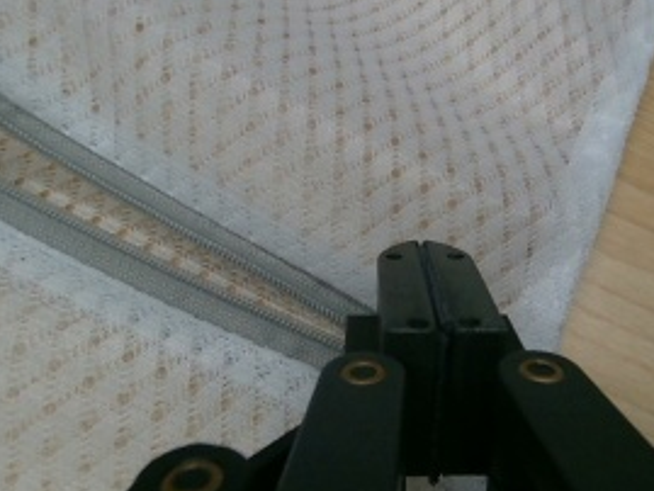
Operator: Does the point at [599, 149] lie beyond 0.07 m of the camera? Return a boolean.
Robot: true
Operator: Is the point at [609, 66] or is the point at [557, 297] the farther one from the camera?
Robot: point at [609, 66]
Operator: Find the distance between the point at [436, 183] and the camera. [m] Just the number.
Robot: 0.147
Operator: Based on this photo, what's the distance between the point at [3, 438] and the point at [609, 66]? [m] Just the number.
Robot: 0.199
